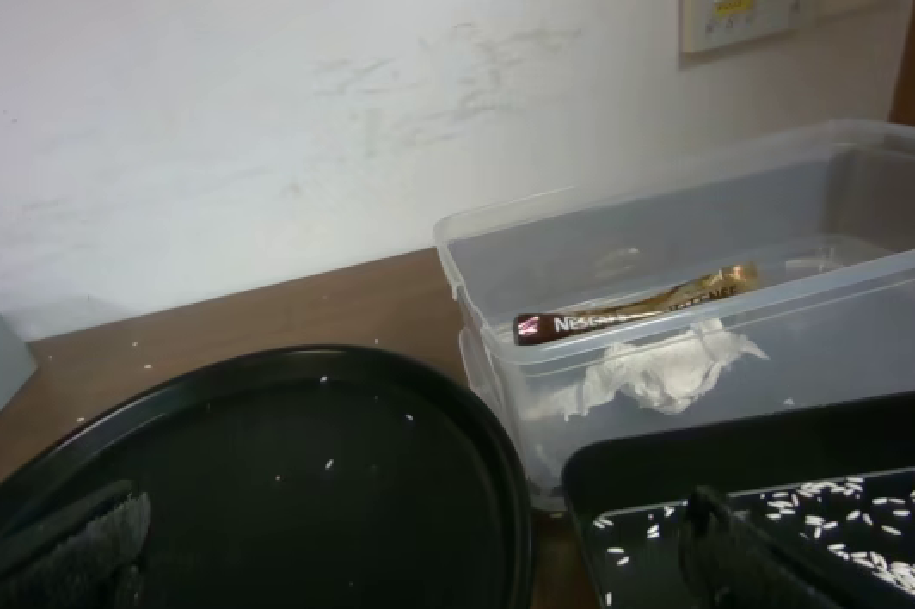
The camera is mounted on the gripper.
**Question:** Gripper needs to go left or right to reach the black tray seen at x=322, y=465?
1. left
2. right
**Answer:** 1.

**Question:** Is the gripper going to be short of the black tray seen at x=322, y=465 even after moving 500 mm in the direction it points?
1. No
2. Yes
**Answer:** 1.

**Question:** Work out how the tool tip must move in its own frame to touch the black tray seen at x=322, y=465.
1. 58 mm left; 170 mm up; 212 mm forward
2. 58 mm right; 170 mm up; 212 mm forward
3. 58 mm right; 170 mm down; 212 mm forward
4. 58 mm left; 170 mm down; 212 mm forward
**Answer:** 4.

